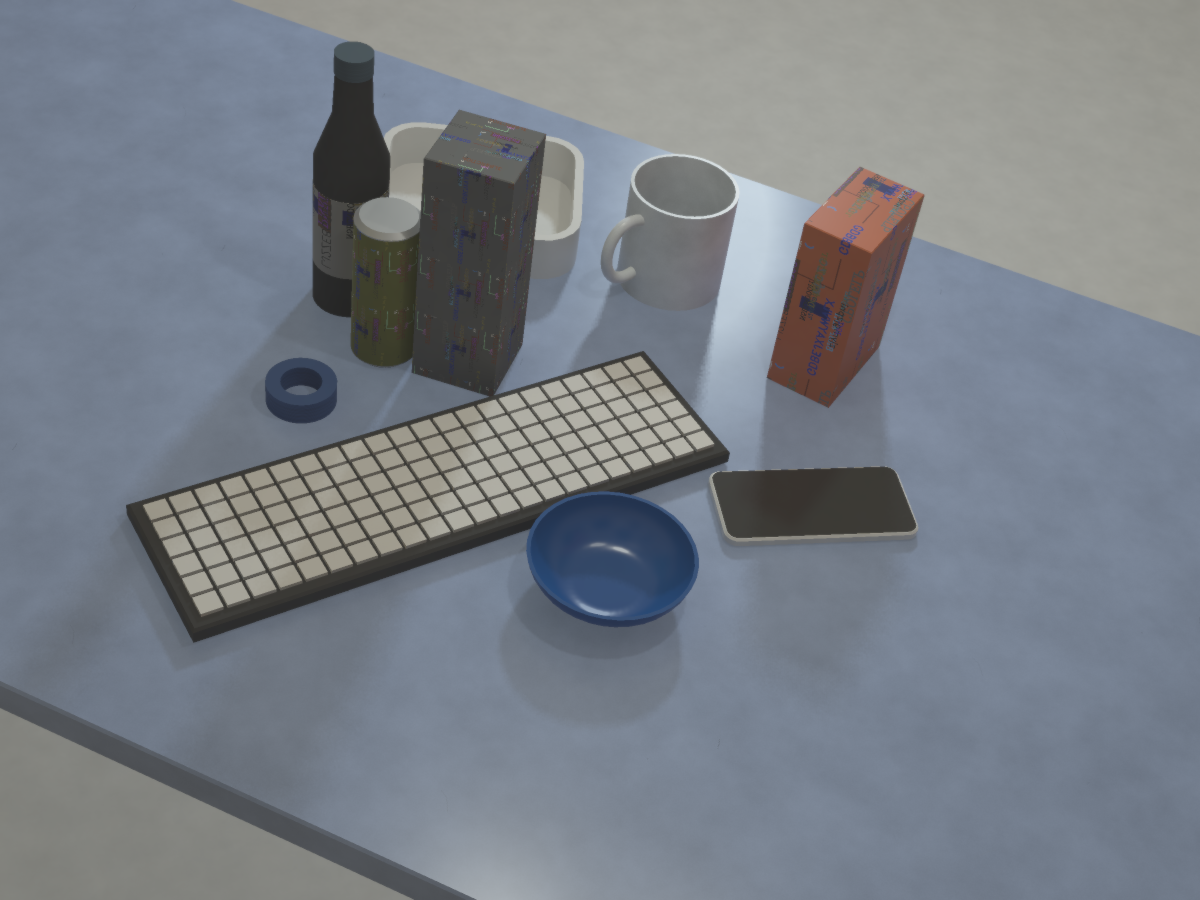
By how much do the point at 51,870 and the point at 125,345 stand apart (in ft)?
2.635

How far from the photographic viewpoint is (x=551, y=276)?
1.506 metres

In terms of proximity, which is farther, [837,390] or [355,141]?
[837,390]

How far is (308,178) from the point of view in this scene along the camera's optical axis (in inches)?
61.78

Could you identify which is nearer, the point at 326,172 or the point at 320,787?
the point at 320,787

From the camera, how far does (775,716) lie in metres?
1.192

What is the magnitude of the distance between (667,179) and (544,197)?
13.4 cm

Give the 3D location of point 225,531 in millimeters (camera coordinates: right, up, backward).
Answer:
(-263, -57, -1232)

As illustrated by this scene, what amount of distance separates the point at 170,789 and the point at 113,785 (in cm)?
6.5

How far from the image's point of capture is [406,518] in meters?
1.261

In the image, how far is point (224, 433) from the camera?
4.349 ft

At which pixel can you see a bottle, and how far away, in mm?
(345, 175), 1342 mm

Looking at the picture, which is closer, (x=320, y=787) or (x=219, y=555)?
(x=320, y=787)

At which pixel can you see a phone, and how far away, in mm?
(811,506), 1331 mm

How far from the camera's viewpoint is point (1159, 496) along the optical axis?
1.397m

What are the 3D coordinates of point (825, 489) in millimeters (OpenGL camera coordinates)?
(173, -30, -1346)

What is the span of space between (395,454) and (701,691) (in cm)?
29.4

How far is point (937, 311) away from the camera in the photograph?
1537 mm

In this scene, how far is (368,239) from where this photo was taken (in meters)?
1.311
